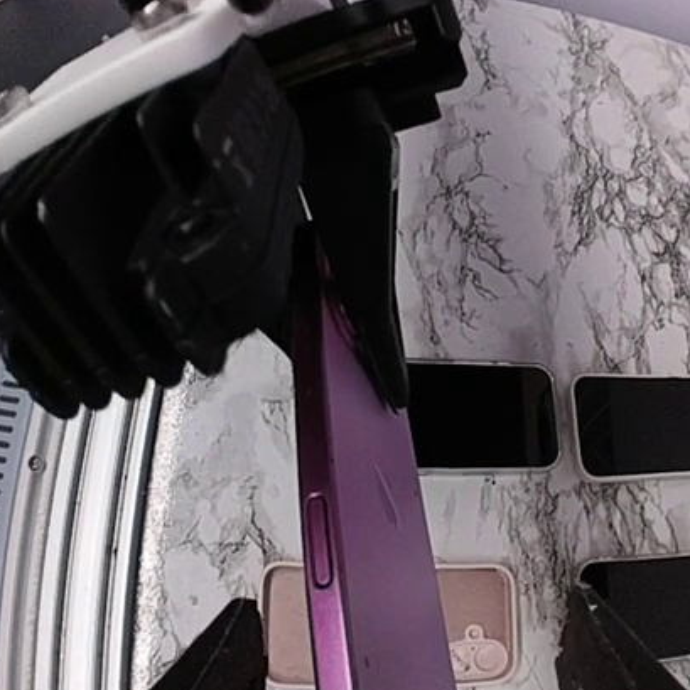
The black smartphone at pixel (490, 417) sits 369 mm from the camera.
